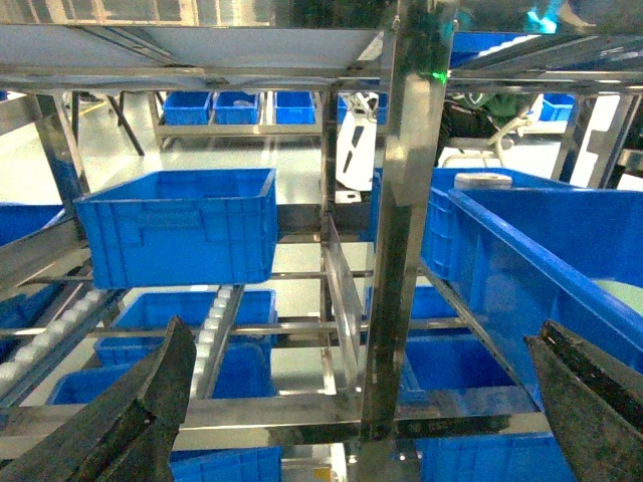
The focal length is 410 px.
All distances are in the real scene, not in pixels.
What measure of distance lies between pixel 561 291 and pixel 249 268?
1.669 feet

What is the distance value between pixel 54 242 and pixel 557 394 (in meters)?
1.130

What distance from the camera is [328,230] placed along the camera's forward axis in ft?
3.366

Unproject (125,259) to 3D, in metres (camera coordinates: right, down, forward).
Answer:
(-0.363, 0.016, 0.703)

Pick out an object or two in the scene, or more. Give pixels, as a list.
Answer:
- steel rack [408,201]

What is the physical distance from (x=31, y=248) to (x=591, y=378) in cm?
107.9

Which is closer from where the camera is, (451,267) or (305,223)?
(451,267)

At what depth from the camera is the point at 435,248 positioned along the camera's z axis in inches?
30.46

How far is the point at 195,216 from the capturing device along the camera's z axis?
68.4cm

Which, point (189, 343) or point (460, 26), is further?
point (460, 26)

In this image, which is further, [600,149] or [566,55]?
[600,149]

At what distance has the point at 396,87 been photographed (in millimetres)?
264

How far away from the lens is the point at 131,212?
0.673 metres

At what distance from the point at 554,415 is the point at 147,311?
1299mm

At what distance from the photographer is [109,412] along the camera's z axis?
73 millimetres

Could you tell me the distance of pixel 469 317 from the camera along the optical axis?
63.2 cm

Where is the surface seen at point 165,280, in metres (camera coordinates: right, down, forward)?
(-0.301, 0.054, 0.726)

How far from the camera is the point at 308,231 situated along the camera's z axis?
113.3 centimetres
